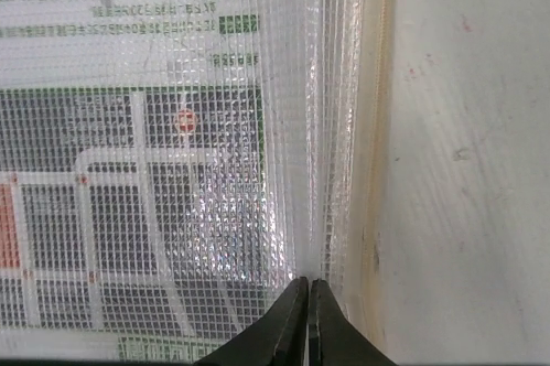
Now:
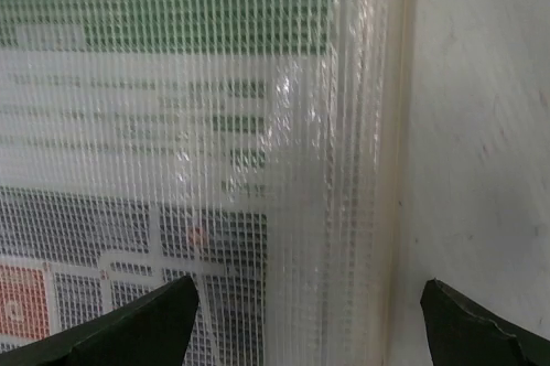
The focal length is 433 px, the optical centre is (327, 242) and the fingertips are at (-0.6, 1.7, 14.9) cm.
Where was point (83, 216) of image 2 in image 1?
[54, 113]
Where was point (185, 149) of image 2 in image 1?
[171, 22]
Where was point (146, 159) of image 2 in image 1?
[126, 38]
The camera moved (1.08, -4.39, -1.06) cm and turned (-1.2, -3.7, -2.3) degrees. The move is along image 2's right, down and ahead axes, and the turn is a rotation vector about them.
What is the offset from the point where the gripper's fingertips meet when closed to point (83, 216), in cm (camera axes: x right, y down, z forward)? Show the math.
Match in image 1: (54, 113)
Lens distortion: small
Without the rotation = (54, 113) rotated by (1.2, 3.7, 2.3) degrees = (95, 98)
Parallax in y = 98 − 216 = -118 px
Pixels from centre = 98 − 242 = -144 px
Depth = (focal length × move down − pixels from centre × move ahead) ÷ parallax = (433 × (-4.39) − (-144) × (-1.06)) ÷ (-118) = (-1900.87 − 152.64) ÷ (-118) = -2053.51 ÷ (-118) = 17.4 cm
Right of the camera = (x − centre x) × depth ÷ focal length = (83 − 327) × 17.4 ÷ 433 = -9.8 cm
Down from the camera = (y − centre y) × depth ÷ focal length = (216 − 242) × 17.4 ÷ 433 = -1.0 cm
Offset = (right, down, depth) − fingertips = (-9.8, -1.0, 17.4) − (-0.6, 1.7, 14.9) = (-9.2, -2.7, 2.5) cm
If I closed now, would that point be between the fingertips? no
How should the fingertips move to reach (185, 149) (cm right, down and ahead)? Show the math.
Match in image 1: (171, 22)
Lens distortion: small
Without the rotation = (171, 22) rotated by (1.2, 3.7, 2.3) degrees = (209, 10)
Parallax in y = 10 − 149 = -139 px
Pixels from centre = 10 − 242 = -232 px
Depth = (focal length × move down − pixels from centre × move ahead) ÷ parallax = (433 × (-4.39) − (-232) × (-1.06)) ÷ (-139) = (-1900.87 − 245.92) ÷ (-139) = -2146.79 ÷ (-139) = 15.4 cm
Right of the camera = (x − centre x) × depth ÷ focal length = (185 − 327) × 15.4 ÷ 433 = -5.1 cm
Down from the camera = (y − centre y) × depth ÷ focal length = (149 − 242) × 15.4 ÷ 433 = -3.3 cm
Offset = (right, down, depth) − fingertips = (-5.1, -3.3, 15.4) − (-0.6, 1.7, 14.9) = (-4.5, -5.0, 0.5) cm
If I closed now, would that point be between the fingertips? no
